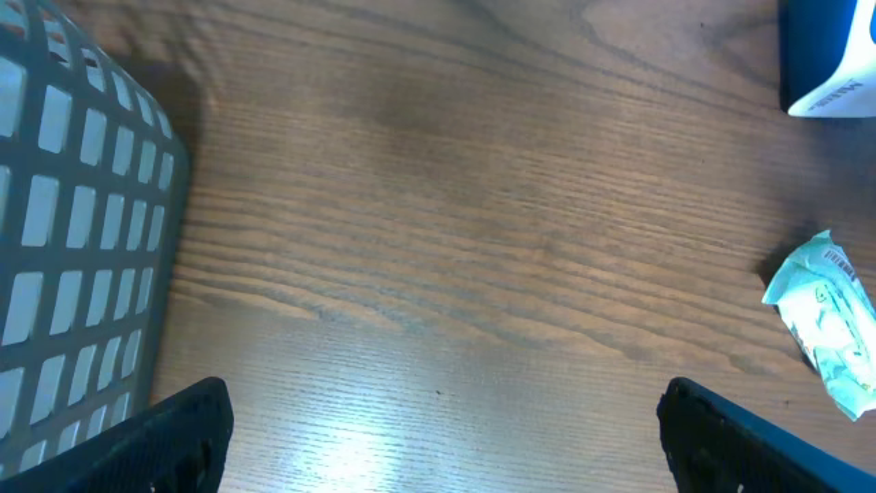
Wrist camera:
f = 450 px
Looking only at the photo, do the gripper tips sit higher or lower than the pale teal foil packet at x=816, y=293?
The gripper tips are lower in the photo.
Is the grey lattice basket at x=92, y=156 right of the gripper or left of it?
left
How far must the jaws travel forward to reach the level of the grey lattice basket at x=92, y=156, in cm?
I'd say 11.5 centimeters.
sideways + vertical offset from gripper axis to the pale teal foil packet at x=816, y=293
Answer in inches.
Shift 10.1 inches right and 3.5 inches down.
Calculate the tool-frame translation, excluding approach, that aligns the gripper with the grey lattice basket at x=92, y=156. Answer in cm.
Move 14.8 centimeters left and 2.4 centimeters up.
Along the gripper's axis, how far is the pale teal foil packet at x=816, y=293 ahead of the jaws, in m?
Something like 0.185 meters.
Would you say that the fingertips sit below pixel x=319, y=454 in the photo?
No.
